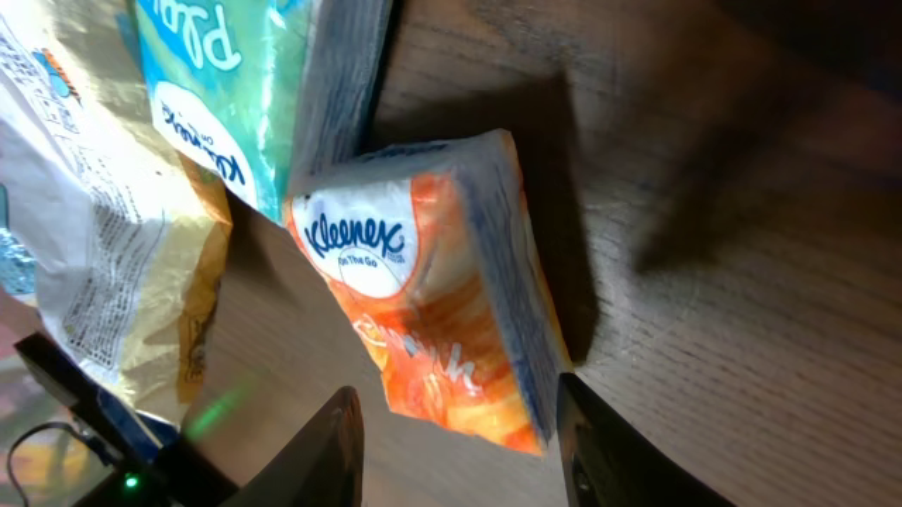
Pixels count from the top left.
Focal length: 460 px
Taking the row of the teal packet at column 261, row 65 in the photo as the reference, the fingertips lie below it.
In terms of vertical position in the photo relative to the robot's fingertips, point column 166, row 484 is further down.
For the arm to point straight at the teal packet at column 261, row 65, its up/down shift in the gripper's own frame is 7 centimeters up.
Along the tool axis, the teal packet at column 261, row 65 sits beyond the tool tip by 2 centimeters.
